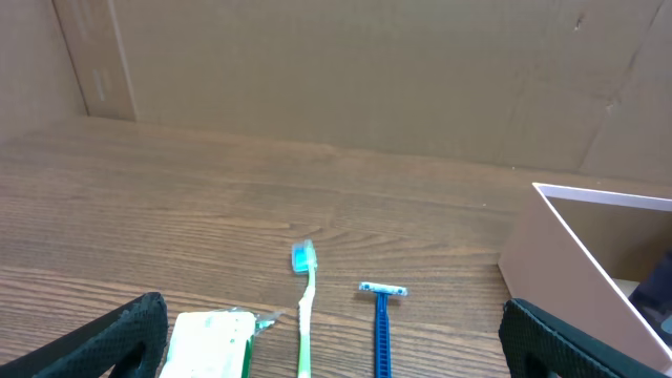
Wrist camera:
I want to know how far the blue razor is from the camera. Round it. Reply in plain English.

The blue razor sits about 31 centimetres away.

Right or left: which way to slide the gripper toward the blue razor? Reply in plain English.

Hmm, right.

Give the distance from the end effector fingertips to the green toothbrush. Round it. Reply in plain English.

That's about 25 centimetres.

